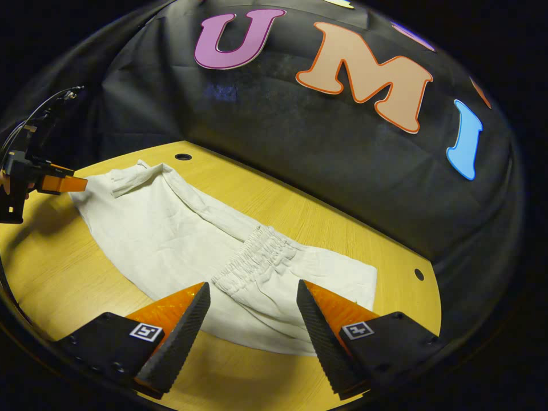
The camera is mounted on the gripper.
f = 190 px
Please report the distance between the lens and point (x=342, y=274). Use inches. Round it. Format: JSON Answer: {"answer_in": 11}
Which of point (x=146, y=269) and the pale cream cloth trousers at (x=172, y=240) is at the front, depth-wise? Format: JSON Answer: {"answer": "point (x=146, y=269)"}
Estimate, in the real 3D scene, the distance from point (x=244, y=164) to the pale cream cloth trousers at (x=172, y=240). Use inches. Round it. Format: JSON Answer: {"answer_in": 18}
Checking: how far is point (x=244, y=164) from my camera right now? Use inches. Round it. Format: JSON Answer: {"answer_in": 24}
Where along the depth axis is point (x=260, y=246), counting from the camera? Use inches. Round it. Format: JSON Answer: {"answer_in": 9}
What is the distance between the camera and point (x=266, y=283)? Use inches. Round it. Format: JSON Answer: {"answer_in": 8}
